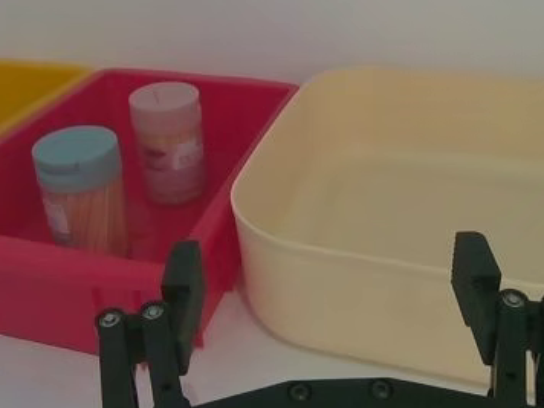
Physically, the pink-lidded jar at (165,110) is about 3 inches in length.
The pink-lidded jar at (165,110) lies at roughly 16 inches from the camera.
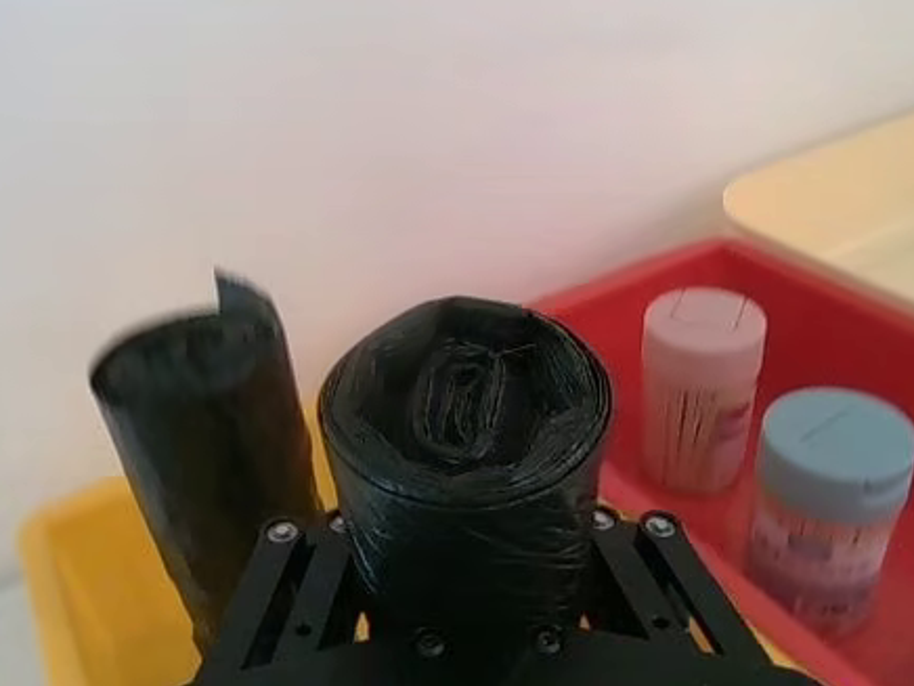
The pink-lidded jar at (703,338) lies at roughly 13 inches from the camera.
